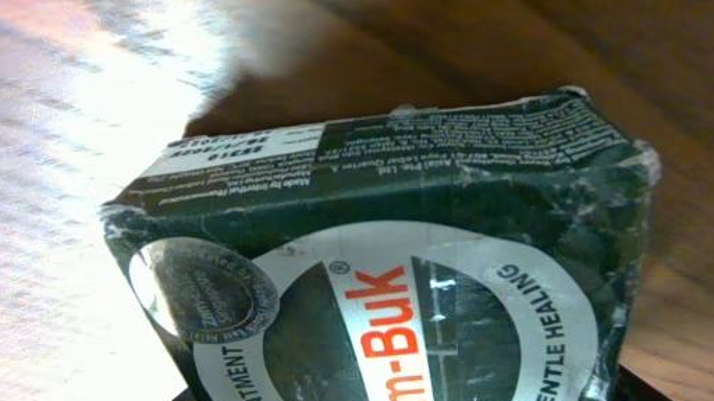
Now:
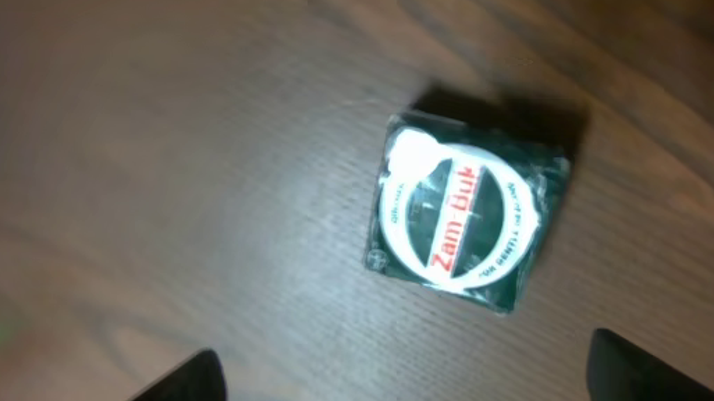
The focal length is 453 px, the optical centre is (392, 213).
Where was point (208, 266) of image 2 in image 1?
out of view
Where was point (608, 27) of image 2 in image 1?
out of view
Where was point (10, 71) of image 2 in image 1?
out of view
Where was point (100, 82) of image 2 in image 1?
out of view
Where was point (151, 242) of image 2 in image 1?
out of view
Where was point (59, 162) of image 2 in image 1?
out of view
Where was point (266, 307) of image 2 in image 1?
out of view
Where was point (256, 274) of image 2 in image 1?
out of view
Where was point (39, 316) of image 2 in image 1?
out of view
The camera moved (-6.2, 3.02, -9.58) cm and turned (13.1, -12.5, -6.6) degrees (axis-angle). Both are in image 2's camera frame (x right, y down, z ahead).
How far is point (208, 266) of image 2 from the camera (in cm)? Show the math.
Match in image 1: out of view, so can't triangulate
Depth by eye: about 23.1 cm
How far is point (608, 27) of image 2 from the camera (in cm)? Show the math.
Match in image 1: out of view, so can't triangulate
Depth by eye: about 15.2 cm
